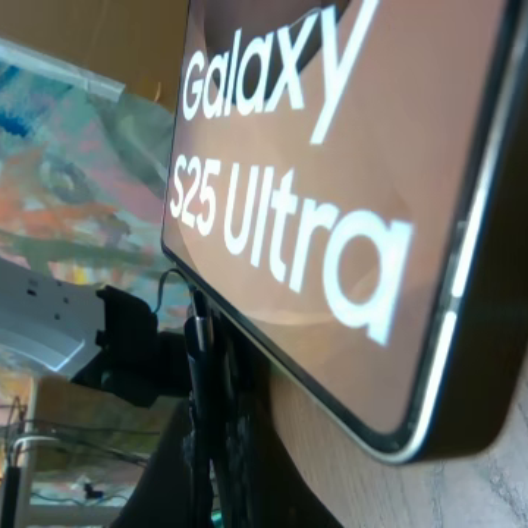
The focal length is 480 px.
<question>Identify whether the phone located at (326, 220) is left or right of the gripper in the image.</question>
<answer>I'm going with right.</answer>
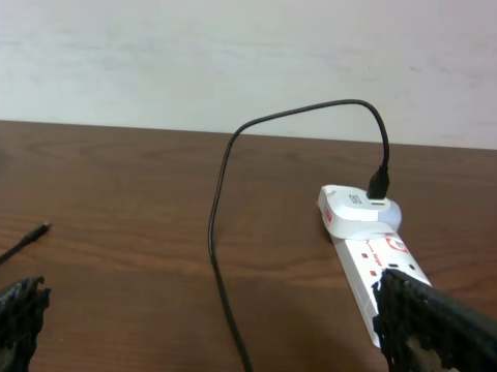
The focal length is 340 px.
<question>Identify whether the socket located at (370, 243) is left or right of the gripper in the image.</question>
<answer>I'm going with right.</answer>
